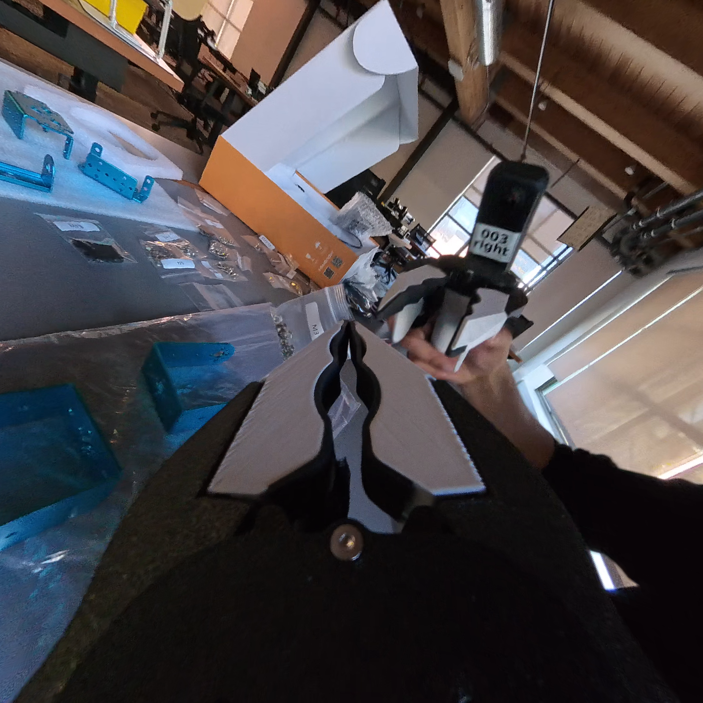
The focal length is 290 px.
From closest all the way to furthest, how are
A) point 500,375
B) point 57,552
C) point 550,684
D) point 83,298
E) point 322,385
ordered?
point 550,684 < point 322,385 < point 57,552 < point 83,298 < point 500,375

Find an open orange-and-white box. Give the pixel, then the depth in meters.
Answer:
(266, 190), 0.478 meters

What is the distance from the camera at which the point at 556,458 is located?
0.349m

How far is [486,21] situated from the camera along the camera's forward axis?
10.126 ft

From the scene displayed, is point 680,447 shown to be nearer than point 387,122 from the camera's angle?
No

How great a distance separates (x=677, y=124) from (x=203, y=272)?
5302 mm

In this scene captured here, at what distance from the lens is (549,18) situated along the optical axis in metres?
2.577

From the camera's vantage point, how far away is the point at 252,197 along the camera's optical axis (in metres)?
0.487

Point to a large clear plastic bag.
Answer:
(114, 380)

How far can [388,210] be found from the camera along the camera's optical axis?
296.6cm

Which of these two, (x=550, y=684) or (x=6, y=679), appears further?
(x=6, y=679)

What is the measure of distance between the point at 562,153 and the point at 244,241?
653.6 centimetres

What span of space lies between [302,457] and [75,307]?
227 mm

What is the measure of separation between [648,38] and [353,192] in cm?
281.2

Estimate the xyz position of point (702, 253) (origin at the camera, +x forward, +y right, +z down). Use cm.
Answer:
(392.1, 467.1, -130.2)

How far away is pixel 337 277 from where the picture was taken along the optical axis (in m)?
0.512

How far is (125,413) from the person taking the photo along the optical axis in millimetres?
175

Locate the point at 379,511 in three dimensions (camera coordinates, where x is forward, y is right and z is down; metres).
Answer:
(0.252, 0.024, 0.137)

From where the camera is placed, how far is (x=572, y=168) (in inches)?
195.16
